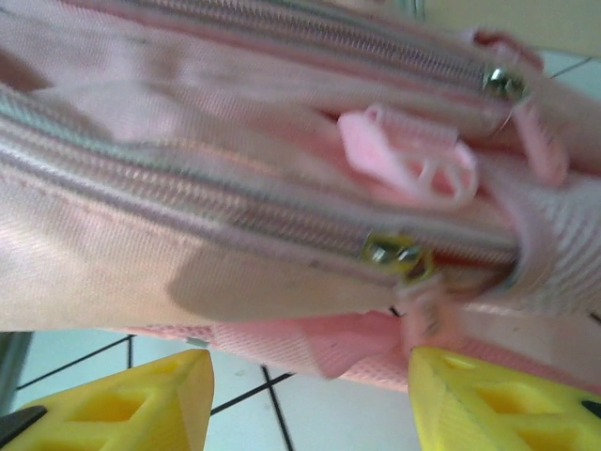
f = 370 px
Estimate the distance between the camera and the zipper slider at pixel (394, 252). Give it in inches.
3.5 inches.
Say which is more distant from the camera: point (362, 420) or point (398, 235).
Point (362, 420).
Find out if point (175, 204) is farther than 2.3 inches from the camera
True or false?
True.
